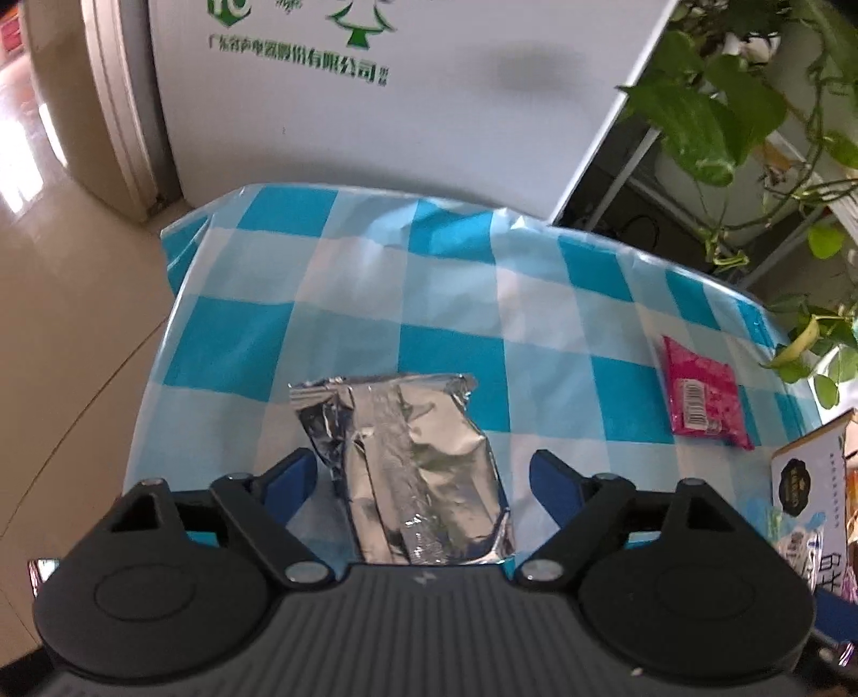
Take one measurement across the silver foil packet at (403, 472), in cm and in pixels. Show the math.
Real size ≈ 5.5 cm
Edge pixels: (337, 490), (490, 449)
Size in pixels = √((490 - 337)² + (490 - 449)²) = 158 px
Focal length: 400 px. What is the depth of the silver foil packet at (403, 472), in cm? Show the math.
Distance from the camera = focal length × real size / size in pixels = 400 × 5.5 / 158 = 13.9 cm
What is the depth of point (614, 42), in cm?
15.1
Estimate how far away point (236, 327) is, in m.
0.183
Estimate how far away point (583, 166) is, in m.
0.230
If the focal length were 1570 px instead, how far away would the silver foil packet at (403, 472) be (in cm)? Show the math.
Distance from the camera = focal length × real size / size in pixels = 1570 × 5.5 / 158 = 54.7 cm
